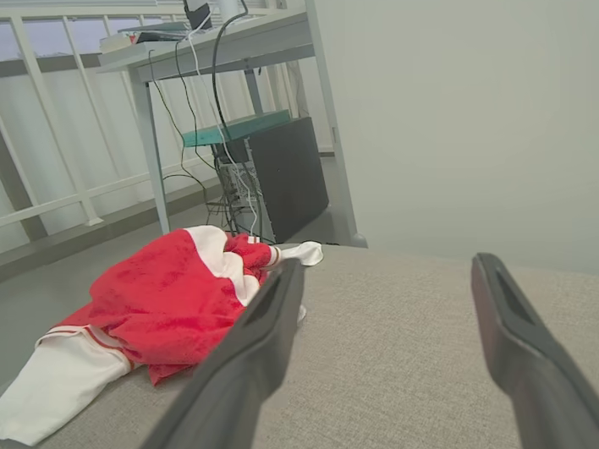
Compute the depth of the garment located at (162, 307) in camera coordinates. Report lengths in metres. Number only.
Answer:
0.431
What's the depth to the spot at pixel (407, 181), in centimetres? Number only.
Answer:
85.3
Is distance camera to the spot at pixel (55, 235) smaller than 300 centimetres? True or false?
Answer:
true
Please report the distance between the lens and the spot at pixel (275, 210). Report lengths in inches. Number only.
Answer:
69.5
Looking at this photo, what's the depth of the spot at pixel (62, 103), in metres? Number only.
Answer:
2.423
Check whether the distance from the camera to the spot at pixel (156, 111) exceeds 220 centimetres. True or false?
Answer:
true
